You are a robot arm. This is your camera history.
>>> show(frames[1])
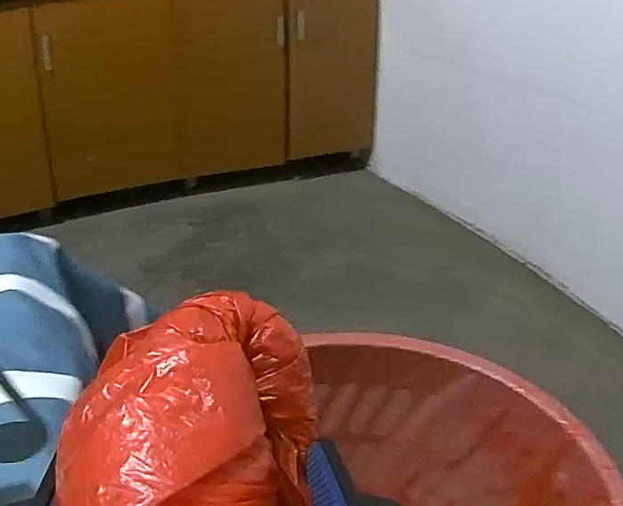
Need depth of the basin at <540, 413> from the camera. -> 0.31 m
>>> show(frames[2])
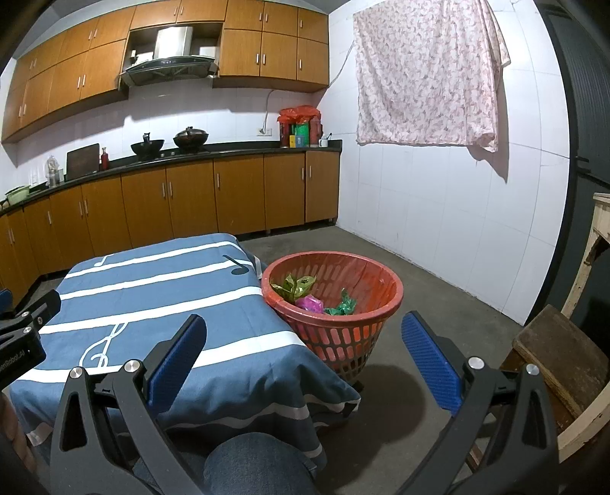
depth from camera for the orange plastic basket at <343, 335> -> 0.37 m
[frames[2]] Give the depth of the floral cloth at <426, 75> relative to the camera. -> 1.07 m
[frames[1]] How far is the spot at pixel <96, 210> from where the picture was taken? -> 1.71 m
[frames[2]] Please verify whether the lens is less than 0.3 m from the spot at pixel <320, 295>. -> no
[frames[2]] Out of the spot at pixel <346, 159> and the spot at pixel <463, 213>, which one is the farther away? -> the spot at pixel <346, 159>
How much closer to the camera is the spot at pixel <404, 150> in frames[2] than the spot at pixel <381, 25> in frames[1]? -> 0.42 m
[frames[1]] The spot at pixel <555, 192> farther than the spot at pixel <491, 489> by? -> 1.06 m
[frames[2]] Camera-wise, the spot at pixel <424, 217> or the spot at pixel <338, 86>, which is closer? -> the spot at pixel <424, 217>
